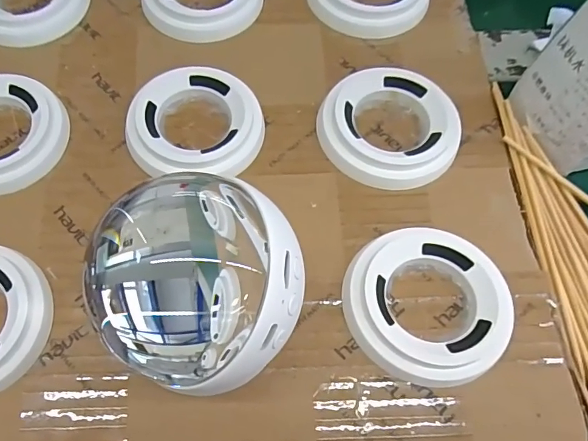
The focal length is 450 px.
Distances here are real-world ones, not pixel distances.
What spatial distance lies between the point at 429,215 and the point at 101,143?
17.4 centimetres

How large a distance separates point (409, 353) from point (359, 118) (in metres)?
0.13

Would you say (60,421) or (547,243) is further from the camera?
(547,243)

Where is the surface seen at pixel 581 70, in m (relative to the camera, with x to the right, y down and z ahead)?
(0.128, -0.066, 0.243)

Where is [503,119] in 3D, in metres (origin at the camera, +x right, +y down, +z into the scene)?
(0.109, -0.051, 0.274)

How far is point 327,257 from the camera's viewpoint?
0.22 meters

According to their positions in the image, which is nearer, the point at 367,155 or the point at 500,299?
the point at 500,299

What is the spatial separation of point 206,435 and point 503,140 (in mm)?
213

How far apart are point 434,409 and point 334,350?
0.05 m

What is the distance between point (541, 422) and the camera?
0.658 feet

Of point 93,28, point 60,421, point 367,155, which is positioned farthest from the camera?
point 93,28

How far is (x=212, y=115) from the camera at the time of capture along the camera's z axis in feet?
0.82

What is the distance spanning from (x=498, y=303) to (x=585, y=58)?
120 mm

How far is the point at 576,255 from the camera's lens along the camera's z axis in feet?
0.81

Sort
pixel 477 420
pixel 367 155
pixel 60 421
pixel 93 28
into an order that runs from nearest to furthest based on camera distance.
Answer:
pixel 60 421
pixel 477 420
pixel 367 155
pixel 93 28

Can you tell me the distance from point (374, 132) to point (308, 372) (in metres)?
0.14

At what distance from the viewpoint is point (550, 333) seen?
0.724 ft

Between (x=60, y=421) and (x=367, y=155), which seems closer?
(x=60, y=421)

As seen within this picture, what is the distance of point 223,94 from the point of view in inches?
9.80

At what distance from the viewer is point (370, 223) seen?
235mm

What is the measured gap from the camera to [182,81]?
25.1cm

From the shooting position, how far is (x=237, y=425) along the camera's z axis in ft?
0.59

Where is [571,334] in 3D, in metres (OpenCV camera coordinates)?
(0.124, 0.054, 0.227)
